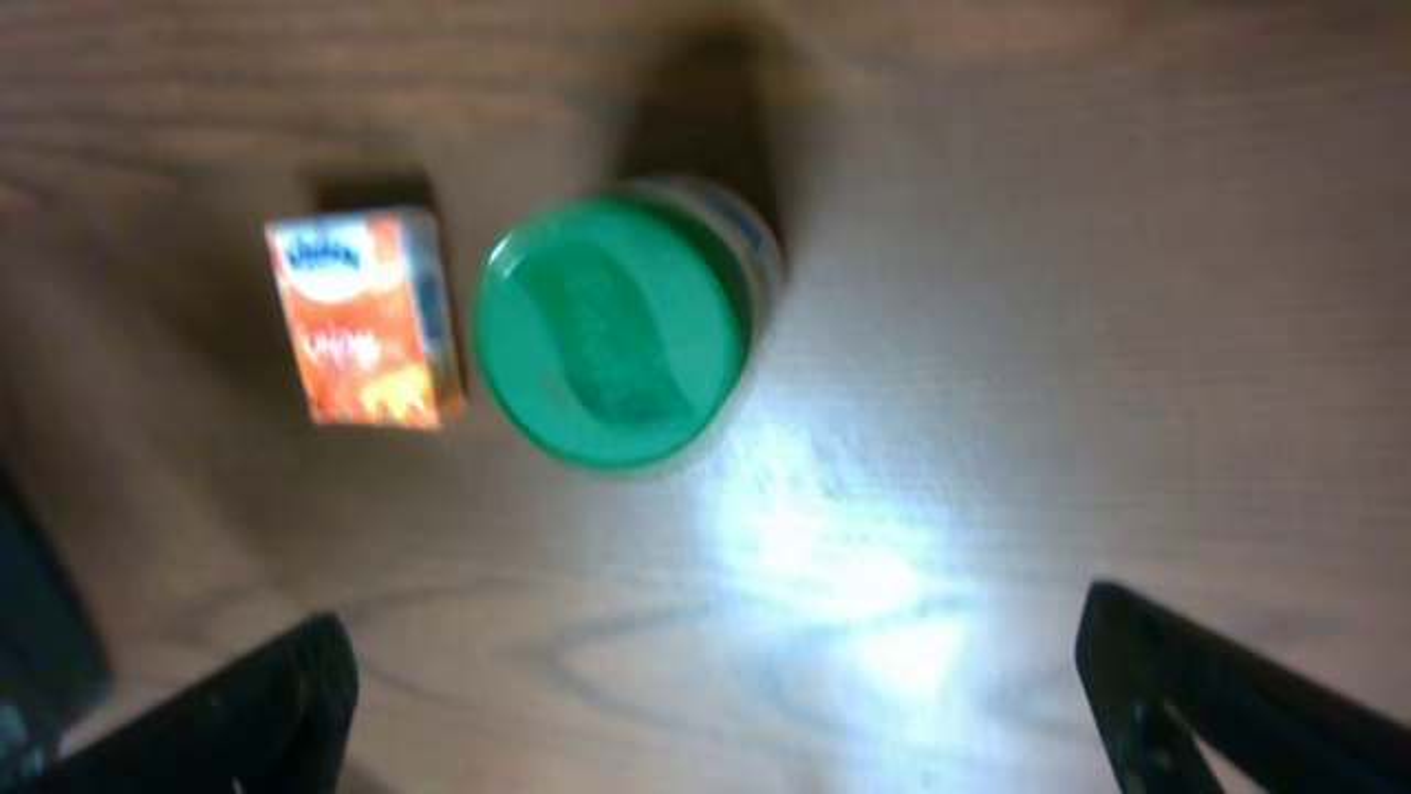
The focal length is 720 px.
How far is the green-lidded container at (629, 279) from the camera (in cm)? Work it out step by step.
Actual size ≈ 6.4 cm
Opposite edges: (495, 250), (741, 373)
Size in the image = √((741 − 495)² + (373 − 250)²) = 275 px
Depth = focal length × actual size / size in the image = 720 × 6.4 / 275 = 16.8 cm
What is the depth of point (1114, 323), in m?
0.22
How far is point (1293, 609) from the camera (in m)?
0.23
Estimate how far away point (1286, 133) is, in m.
0.19
